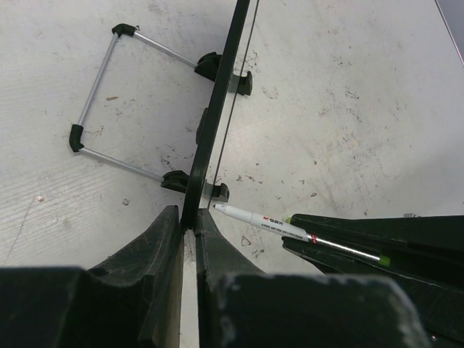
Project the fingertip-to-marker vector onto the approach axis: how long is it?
0.042 m
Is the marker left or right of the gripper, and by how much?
Right by 0.051 m
